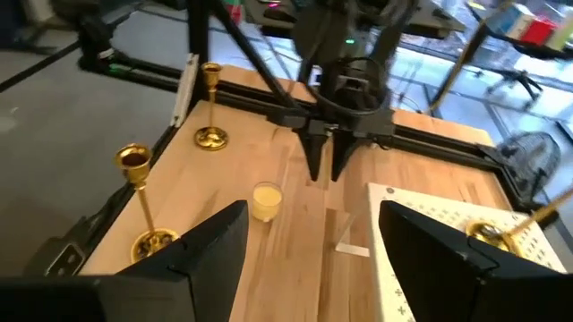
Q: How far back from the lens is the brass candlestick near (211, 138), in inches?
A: 22.7
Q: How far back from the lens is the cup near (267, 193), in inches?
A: 18.7
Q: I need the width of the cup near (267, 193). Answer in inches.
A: 1.7
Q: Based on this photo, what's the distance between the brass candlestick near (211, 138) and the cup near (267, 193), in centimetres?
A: 18.6
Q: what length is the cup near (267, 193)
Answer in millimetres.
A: 64
